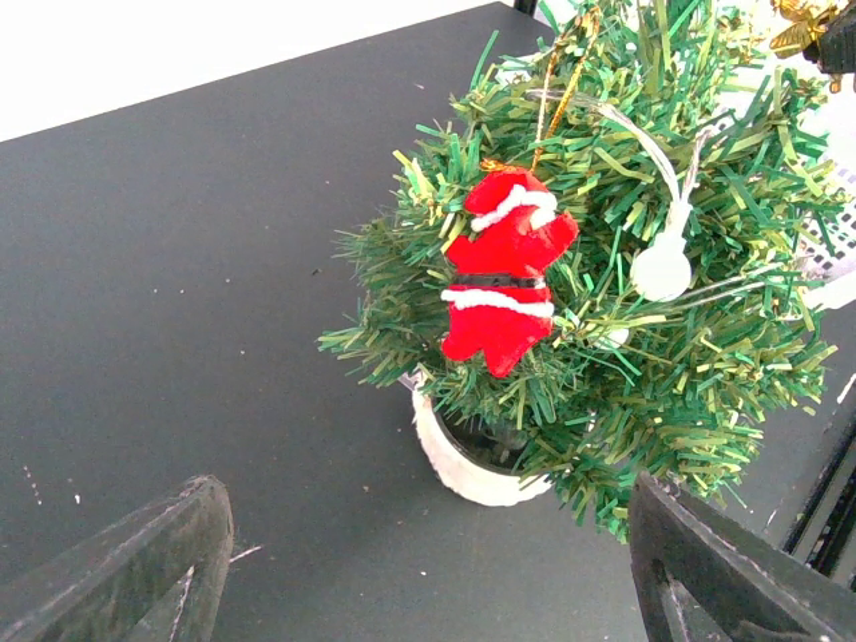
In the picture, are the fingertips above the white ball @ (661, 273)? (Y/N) N.
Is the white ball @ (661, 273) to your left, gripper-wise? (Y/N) N
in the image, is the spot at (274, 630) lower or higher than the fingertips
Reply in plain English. In the image, the spot at (274, 630) appears lower than the fingertips.
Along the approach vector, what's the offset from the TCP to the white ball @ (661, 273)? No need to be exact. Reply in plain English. The white ball @ (661, 273) is 0.06 meters ahead.
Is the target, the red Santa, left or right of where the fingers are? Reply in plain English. Right, no doubt.
